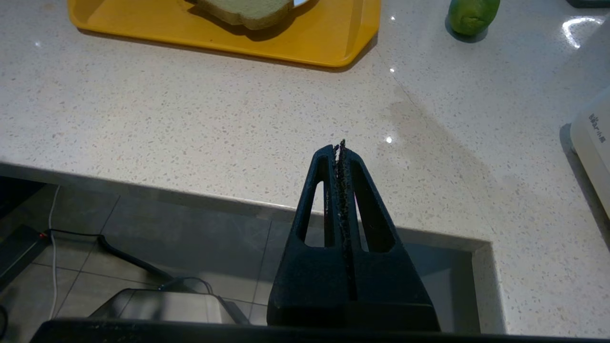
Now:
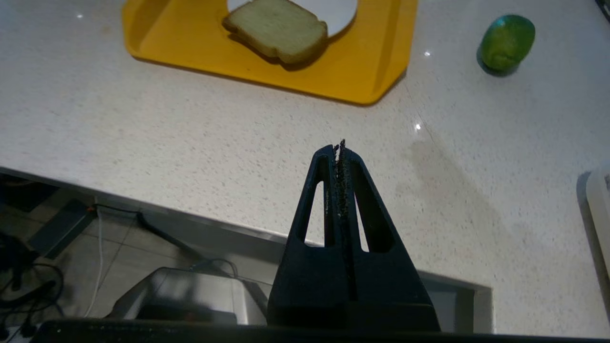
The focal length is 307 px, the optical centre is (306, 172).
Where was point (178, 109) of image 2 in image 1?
[131, 79]
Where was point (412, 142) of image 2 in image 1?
[390, 103]
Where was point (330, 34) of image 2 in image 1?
[296, 4]
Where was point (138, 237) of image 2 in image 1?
[100, 262]
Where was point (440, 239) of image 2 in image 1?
[431, 196]
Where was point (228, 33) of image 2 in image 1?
[188, 6]
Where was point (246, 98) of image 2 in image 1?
[209, 67]
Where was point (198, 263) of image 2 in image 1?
[167, 283]
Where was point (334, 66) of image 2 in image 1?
[303, 34]
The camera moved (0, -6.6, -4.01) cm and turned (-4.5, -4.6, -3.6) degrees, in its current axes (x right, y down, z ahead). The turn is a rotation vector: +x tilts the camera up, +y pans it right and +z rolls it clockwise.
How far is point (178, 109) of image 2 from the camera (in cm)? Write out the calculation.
Same point in image 1: (131, 79)
Lens distortion: small
With the camera's turn undone = (131, 79) rotated by (4.5, 4.6, 3.6) degrees = (165, 46)
Shift in y = 46 - 109 = -63 px
Pixels from centre = 46 - 172 = -126 px
Depth = (focal length · move down - pixels from centre · move ahead) / shift = (307 · (-6.6) - (-126) · (-4.01)) / (-63) = (-2026.2 - 505.26) / (-63) = -2531.46 / (-63) = 40.2 cm
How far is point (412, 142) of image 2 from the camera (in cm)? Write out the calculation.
Same point in image 1: (390, 103)
Lens distortion: small
With the camera's turn undone = (390, 103) rotated by (4.5, 4.6, 3.6) degrees = (424, 81)
Shift in y = 81 - 142 = -61 px
Pixels from centre = 81 - 172 = -91 px
Depth = (focal length · move down - pixels from centre · move ahead) / shift = (307 · (-6.6) - (-91) · (-4.01)) / (-61) = (-2026.2 - 364.91) / (-61) = -2391.11 / (-61) = 39.2 cm
